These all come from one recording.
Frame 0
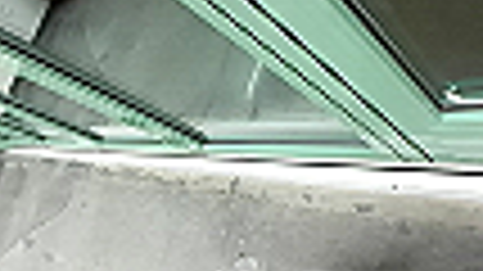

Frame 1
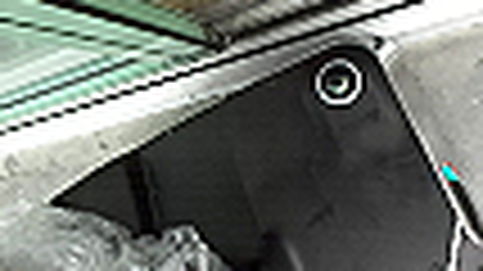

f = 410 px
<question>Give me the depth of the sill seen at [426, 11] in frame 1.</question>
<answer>0.663 m.</answer>
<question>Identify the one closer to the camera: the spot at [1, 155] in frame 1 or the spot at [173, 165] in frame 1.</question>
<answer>The spot at [173, 165] in frame 1.</answer>
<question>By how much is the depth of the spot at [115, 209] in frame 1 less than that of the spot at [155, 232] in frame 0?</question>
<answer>1.055 m.</answer>
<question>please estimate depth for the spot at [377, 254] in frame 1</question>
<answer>0.476 m.</answer>
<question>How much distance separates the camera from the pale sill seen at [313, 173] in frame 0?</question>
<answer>1.229 m.</answer>
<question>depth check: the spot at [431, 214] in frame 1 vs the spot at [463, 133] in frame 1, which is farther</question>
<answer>The spot at [463, 133] in frame 1.</answer>
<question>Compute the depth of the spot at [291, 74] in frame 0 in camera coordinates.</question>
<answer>0.728 m.</answer>
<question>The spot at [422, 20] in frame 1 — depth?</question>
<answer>0.675 m.</answer>
